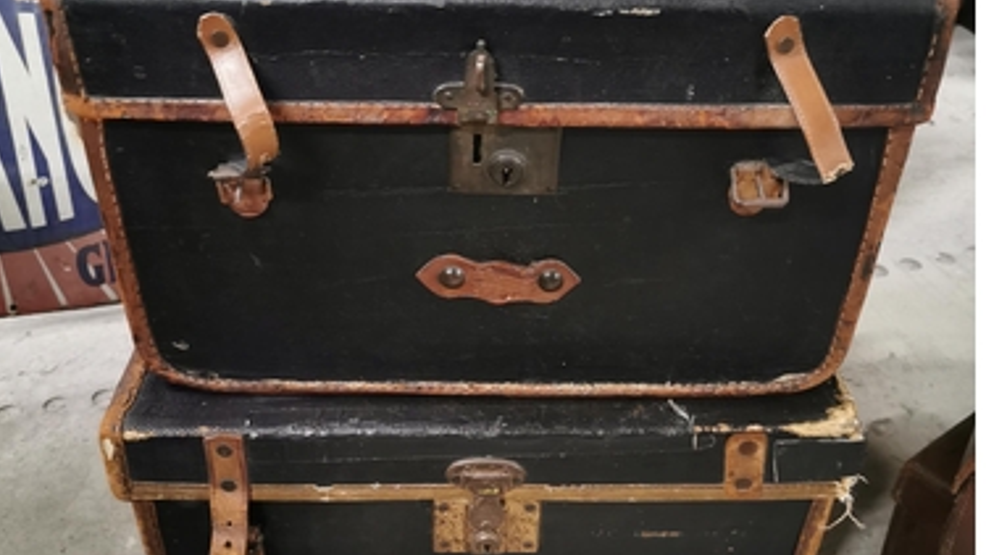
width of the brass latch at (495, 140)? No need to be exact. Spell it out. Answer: Seven centimetres.
